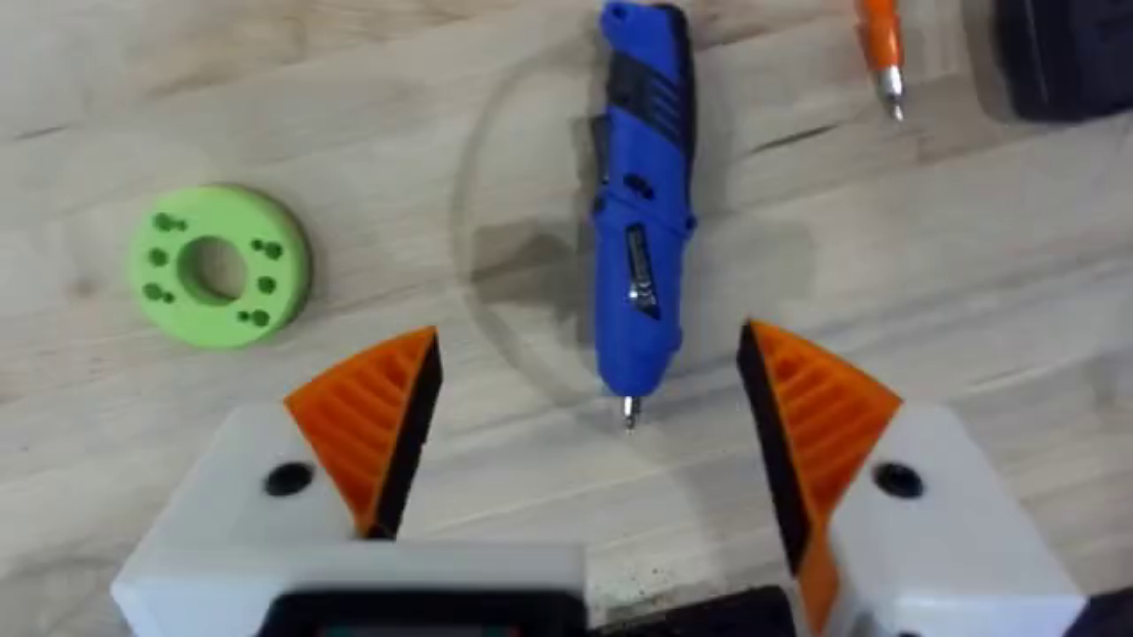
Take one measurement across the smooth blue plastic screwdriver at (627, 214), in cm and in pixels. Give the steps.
Actual size ≈ 5.3 cm
Endpoints: (592, 214), (693, 214)
Size in pixels = 693 − 592 = 101 px
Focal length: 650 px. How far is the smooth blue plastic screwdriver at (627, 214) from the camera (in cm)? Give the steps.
Depth = focal length × actual size / size in pixels = 650 × 5.3 / 101 = 34.1 cm
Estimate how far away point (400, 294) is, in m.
0.376
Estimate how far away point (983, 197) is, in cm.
37.8
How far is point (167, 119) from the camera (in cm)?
35.2
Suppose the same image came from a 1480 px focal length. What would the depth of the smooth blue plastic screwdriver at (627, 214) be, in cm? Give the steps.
Depth = focal length × actual size / size in pixels = 1480 × 5.3 / 101 = 77.7 cm
